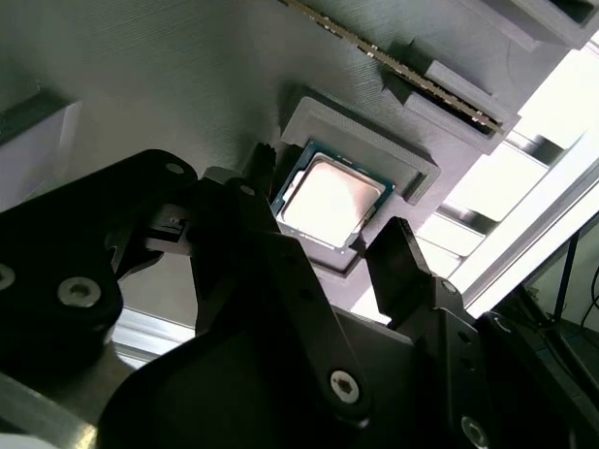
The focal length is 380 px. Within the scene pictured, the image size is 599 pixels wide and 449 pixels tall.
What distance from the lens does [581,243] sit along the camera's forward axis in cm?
108.0

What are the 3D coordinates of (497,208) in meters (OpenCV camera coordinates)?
(0.090, -0.007, 0.174)

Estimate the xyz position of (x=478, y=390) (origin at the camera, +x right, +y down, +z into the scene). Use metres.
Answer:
(0.036, 0.034, 0.077)

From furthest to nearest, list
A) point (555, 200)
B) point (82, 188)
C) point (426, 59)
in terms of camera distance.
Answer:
point (555, 200), point (426, 59), point (82, 188)

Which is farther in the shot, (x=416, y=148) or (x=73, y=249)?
(x=416, y=148)

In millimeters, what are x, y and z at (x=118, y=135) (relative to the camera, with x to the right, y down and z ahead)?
(-68, -33, 143)

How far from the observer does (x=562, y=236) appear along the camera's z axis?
18.1 cm

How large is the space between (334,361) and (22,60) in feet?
0.462

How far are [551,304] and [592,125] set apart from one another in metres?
1.240

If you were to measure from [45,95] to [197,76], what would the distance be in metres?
0.054

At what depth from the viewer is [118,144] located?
145mm

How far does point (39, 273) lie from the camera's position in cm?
6.4

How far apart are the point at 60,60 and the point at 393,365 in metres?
0.140

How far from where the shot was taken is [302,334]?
0.228 feet

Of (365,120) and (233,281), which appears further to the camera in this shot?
(365,120)

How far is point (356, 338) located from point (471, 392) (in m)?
0.025

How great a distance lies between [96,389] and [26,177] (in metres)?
0.098

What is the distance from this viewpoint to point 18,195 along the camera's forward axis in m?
0.125

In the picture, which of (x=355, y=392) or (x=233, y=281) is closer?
(x=355, y=392)

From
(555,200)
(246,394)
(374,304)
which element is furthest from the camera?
(374,304)

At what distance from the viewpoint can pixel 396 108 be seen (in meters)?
0.138

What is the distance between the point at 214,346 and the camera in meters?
0.068

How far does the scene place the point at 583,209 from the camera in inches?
6.83
